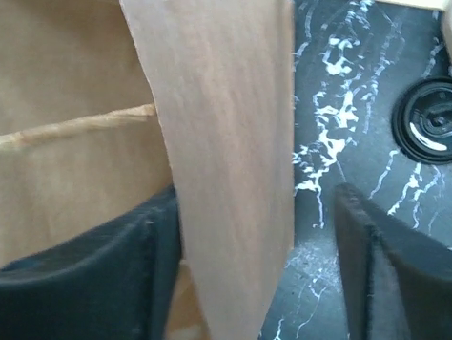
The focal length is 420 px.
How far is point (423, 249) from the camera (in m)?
0.085
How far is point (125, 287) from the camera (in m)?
0.093
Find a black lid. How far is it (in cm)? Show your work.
Position in the image: (438, 108)
Edges: (424, 161), (444, 78)
Span in pixels = sqrt((444 - 424)^2 + (161 - 78)^2) = 85 px
Real span: about 8.4 cm
Distance from the camera = focal length * real span / span in pixels = 420 * 8.4 / 85 = 41.5 cm
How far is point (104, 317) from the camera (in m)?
0.082
